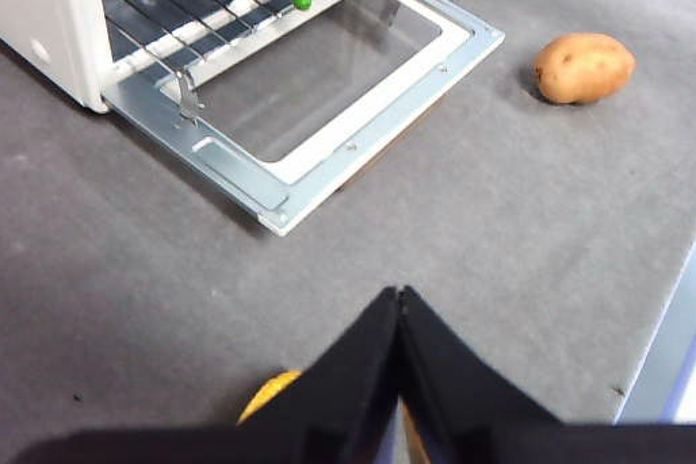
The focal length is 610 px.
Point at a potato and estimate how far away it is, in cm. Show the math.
Pixel: (581, 68)
Opposite edges: (534, 70), (634, 64)
Apparent size = √((634 − 534)² + (70 − 64)²) = 100 px
True size ≈ 9.0 cm
Distance from the camera = focal length × true size ÷ apparent size = 610 × 9.0 ÷ 100 = 54.9 cm
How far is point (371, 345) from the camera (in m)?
0.10
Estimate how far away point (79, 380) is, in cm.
34.1
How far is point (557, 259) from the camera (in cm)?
46.4
